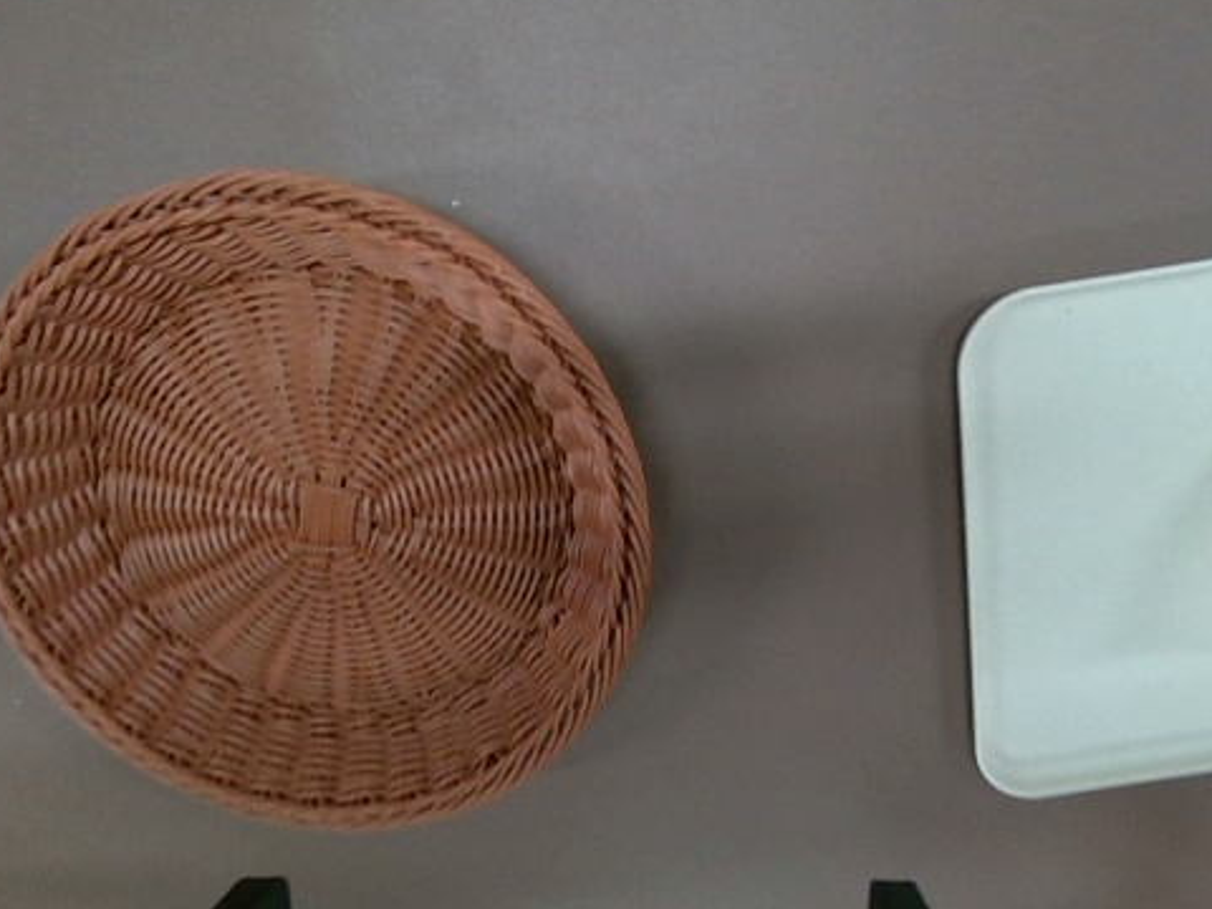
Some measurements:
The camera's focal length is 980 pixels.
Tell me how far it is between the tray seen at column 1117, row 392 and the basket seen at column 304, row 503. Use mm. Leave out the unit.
381
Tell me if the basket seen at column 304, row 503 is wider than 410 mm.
no
